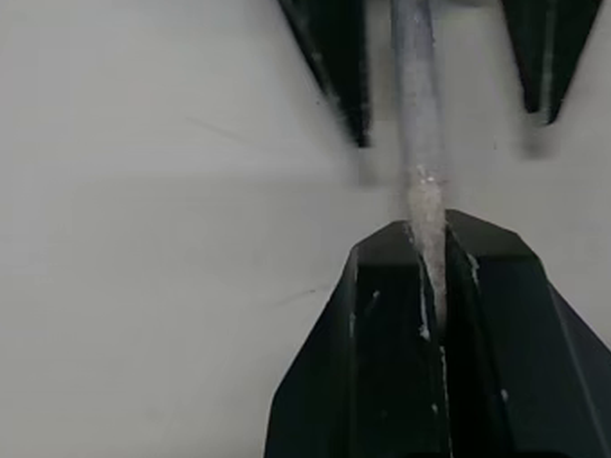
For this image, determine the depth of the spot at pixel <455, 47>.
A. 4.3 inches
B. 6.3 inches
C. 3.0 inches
A. 4.3 inches
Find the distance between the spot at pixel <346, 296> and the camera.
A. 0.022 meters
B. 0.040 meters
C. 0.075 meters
C. 0.075 meters
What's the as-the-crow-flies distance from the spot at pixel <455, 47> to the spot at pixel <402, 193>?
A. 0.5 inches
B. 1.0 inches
B. 1.0 inches
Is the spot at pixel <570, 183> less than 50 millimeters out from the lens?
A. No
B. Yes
A. No
